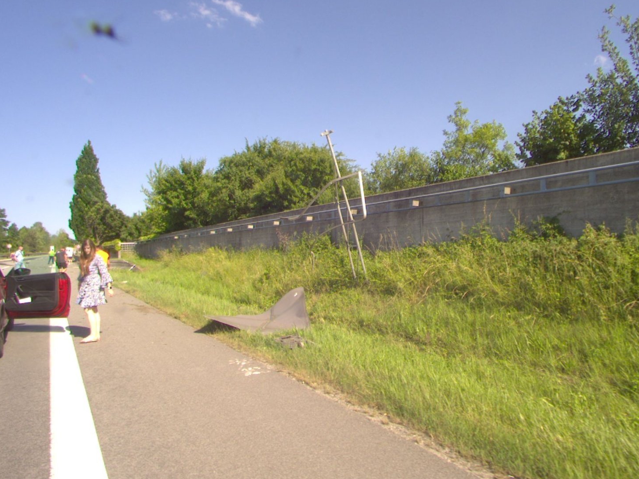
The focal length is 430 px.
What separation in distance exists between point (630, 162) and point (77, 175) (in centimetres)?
6279

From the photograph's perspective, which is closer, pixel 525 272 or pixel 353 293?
pixel 525 272

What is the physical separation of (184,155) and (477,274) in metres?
26.7

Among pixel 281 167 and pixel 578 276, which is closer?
pixel 578 276

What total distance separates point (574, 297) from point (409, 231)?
5.04 m

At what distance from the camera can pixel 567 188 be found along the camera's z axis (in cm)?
715

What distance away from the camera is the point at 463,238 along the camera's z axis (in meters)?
9.26

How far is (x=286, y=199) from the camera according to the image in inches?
762

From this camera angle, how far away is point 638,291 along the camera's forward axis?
5.54m

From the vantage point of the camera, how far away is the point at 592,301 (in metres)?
5.89

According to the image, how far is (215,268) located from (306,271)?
298 inches

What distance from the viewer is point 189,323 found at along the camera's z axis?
9.14 m

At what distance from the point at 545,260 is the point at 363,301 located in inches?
150

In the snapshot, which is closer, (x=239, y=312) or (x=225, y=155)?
(x=239, y=312)

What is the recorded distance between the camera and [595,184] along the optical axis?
6775 millimetres

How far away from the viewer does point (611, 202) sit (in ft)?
22.5

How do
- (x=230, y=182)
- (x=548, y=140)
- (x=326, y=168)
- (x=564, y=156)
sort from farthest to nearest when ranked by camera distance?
(x=230, y=182) > (x=326, y=168) > (x=548, y=140) > (x=564, y=156)

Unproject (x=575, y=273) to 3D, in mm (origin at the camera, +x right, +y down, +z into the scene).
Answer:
(3800, 491, 6261)

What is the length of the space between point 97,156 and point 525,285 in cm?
6267

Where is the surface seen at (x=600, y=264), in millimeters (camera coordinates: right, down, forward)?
(4069, 351, 6097)

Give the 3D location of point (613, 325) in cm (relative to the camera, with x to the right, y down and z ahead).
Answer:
(381, 107, 544)

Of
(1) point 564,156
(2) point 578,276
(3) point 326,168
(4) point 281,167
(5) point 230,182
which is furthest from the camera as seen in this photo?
(5) point 230,182

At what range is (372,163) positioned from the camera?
12878 mm
